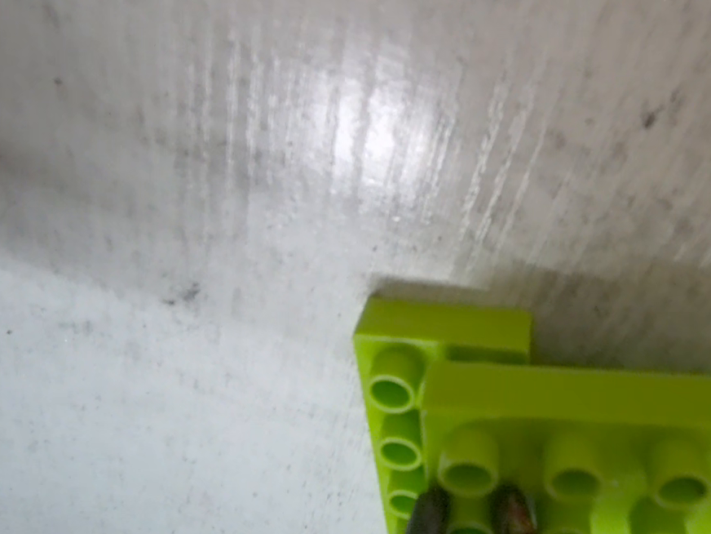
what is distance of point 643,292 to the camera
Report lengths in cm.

9.0

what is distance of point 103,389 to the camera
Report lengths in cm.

14.7

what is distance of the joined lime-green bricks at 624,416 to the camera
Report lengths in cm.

8.1

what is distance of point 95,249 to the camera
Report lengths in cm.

12.0

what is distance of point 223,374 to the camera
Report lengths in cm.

13.3

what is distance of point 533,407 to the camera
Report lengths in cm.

8.4

